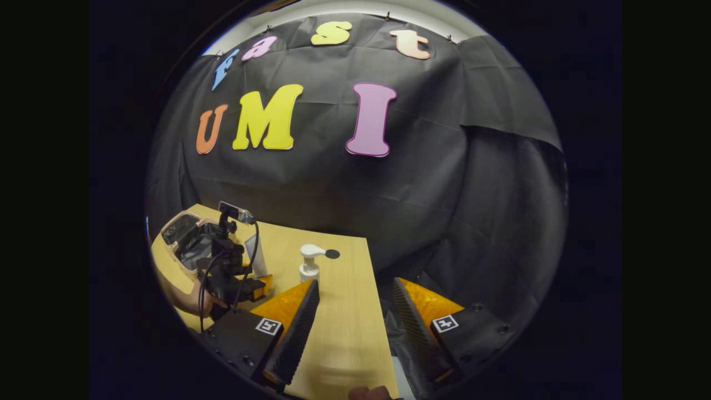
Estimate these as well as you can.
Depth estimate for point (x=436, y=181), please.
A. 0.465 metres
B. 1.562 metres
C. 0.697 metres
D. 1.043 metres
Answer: C
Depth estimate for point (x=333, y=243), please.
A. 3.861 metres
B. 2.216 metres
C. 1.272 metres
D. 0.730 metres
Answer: D
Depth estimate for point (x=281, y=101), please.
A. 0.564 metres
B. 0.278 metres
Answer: A
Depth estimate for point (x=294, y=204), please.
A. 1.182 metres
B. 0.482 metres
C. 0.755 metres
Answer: C
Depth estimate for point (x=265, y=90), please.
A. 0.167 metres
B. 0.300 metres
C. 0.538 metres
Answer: C
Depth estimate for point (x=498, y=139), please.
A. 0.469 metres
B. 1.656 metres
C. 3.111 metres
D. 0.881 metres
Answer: A
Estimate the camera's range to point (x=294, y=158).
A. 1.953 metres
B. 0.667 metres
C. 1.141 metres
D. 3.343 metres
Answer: B
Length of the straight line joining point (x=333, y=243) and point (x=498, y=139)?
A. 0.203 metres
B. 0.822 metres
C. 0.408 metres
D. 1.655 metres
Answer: B
